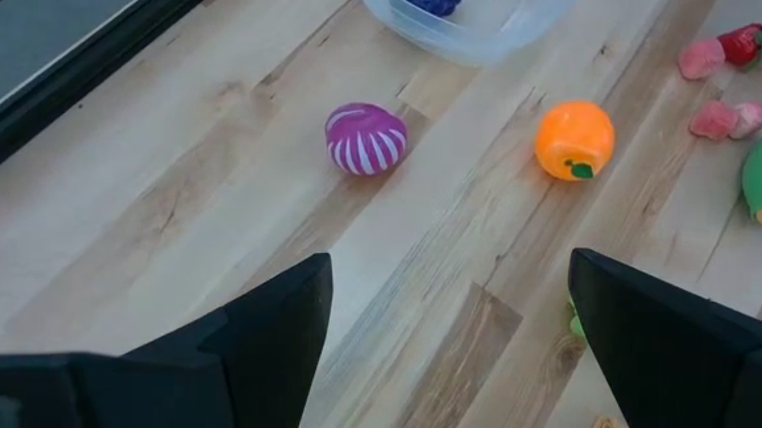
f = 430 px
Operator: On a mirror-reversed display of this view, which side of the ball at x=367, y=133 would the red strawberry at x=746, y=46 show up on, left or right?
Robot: left
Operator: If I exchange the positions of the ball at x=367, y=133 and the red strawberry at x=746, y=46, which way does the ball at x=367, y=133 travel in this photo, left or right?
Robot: right
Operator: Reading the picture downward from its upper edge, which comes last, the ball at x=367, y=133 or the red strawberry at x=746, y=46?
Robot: the ball
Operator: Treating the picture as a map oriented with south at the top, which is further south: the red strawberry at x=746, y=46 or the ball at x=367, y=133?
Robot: the red strawberry
